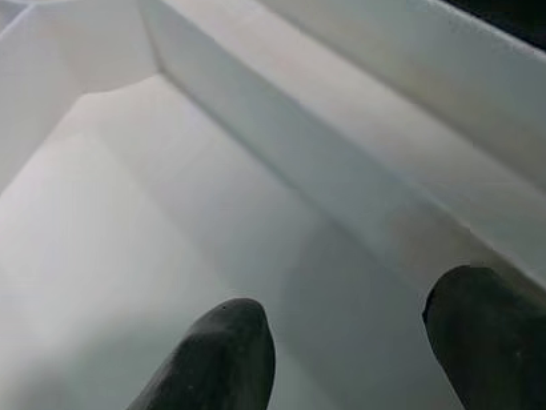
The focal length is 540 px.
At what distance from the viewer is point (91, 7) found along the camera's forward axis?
0.575 feet

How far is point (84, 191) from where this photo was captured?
6.42 inches

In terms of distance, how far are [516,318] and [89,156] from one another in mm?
137

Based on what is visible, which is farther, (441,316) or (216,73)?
(216,73)

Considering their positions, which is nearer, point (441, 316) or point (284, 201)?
point (441, 316)

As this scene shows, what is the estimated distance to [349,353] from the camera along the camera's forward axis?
115 millimetres

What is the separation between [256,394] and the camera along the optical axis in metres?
0.081

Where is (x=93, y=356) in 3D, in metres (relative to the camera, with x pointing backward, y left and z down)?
(-0.130, 0.042, 0.036)

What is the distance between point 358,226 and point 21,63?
0.112m

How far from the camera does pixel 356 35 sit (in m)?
0.168

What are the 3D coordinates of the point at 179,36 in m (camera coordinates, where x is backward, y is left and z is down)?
(-0.171, 0.028, -0.051)

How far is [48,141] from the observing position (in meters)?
0.177

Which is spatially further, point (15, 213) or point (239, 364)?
point (15, 213)

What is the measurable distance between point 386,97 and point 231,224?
0.196 ft

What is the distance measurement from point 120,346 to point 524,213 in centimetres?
10.1

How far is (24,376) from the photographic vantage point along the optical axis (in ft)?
0.421

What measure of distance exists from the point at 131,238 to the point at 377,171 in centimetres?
6.9

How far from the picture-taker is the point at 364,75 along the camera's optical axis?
170 millimetres

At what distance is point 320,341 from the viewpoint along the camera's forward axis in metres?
0.119

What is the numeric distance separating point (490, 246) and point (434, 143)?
4.8 cm

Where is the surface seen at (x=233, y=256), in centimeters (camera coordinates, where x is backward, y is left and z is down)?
(-14.1, 1.0, 1.3)
